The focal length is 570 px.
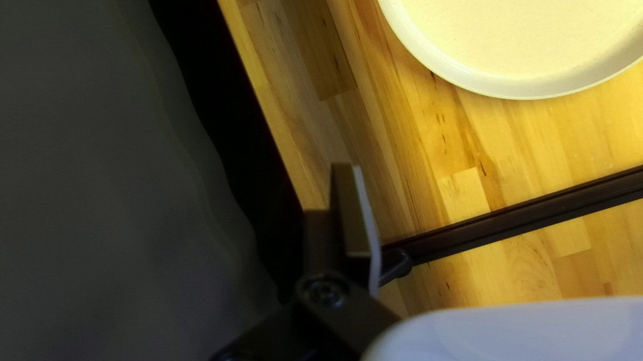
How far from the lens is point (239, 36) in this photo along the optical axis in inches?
18.80

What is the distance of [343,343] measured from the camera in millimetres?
94

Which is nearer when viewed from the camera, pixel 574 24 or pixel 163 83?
pixel 574 24

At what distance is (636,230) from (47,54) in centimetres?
51.2

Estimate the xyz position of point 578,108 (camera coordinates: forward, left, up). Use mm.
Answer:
(477, -208, 58)

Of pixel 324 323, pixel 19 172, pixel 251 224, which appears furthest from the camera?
pixel 251 224

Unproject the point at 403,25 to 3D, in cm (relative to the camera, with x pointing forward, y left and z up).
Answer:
(45.5, -6.4, 12.2)

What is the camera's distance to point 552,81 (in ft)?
1.52

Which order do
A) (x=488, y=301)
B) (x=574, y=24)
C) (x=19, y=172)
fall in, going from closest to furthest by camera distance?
(x=19, y=172)
(x=574, y=24)
(x=488, y=301)

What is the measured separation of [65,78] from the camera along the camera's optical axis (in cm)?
45.7

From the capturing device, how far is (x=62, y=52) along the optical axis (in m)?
0.46

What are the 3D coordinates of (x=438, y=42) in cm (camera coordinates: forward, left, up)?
(46.6, -9.3, 11.1)

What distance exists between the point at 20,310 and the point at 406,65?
1.125 feet

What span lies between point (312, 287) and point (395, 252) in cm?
41.5

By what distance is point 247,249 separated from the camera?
0.63 meters

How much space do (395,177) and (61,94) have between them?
0.944ft

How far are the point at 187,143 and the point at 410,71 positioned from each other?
0.808 ft

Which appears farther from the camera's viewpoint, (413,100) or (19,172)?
(413,100)

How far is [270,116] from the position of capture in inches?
19.47

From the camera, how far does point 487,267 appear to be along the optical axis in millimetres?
521

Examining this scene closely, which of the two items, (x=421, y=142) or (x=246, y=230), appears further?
(x=246, y=230)

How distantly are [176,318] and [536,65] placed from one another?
1.211 feet

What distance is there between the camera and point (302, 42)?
475 millimetres
